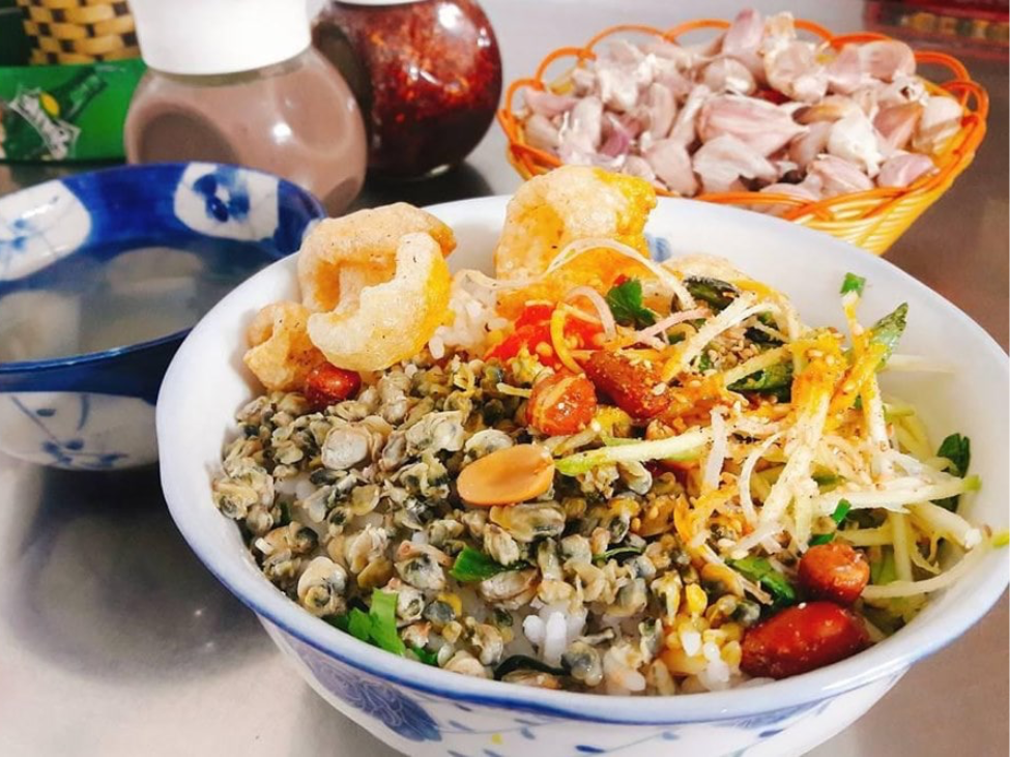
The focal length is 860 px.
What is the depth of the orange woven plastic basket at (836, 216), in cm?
23.9
